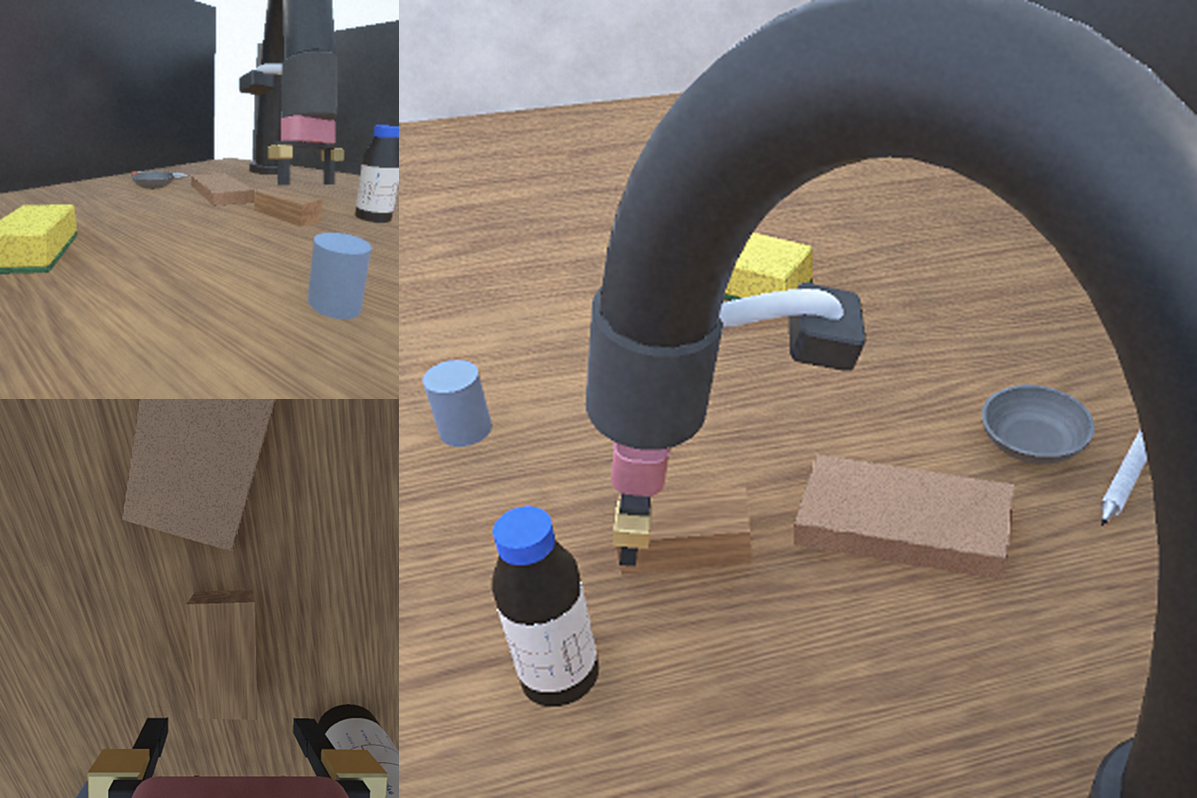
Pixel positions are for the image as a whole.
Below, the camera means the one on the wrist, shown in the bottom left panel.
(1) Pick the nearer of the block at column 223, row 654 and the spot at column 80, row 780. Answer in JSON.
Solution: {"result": "block at column 223, row 654"}
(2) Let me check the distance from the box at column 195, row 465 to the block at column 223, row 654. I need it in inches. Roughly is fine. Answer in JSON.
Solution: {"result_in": 5}
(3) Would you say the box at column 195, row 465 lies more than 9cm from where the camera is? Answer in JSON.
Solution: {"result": true}
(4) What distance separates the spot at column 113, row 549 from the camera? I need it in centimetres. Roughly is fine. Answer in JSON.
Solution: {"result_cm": 19}
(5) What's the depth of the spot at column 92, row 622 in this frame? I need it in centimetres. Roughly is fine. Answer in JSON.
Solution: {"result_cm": 21}
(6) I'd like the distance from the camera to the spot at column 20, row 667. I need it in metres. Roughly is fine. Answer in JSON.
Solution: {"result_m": 0.23}
